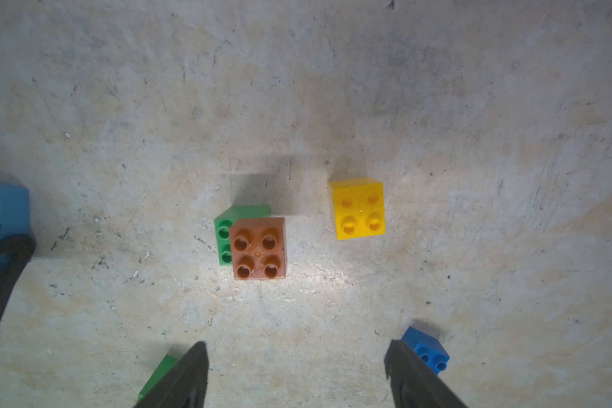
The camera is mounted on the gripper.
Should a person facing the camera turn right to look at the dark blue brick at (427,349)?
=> No
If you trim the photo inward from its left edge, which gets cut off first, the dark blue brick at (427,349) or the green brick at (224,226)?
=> The green brick
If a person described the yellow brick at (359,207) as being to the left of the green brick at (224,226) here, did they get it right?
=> No
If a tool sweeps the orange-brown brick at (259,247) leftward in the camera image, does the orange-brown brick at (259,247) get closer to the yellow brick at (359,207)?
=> No
